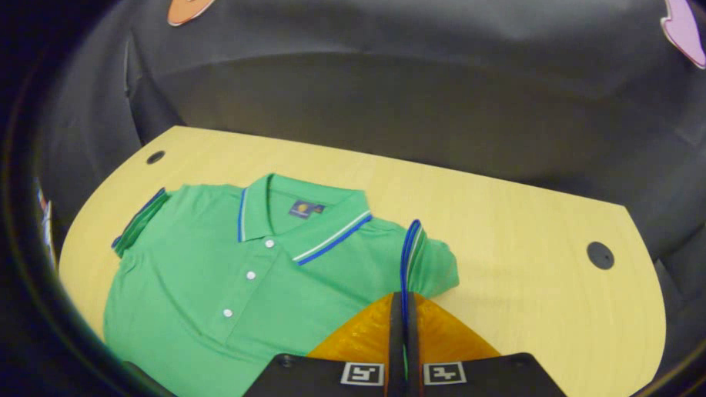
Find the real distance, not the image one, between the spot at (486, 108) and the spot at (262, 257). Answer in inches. about 13.5 in
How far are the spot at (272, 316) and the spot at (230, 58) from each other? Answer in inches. about 17.7 in
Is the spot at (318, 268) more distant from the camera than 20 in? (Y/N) N
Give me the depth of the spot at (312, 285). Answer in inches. about 8.7 in
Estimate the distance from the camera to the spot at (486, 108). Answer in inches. about 10.7 in
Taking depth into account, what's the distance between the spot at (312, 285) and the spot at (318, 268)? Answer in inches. about 1.0 in
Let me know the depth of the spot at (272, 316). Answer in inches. about 7.6 in
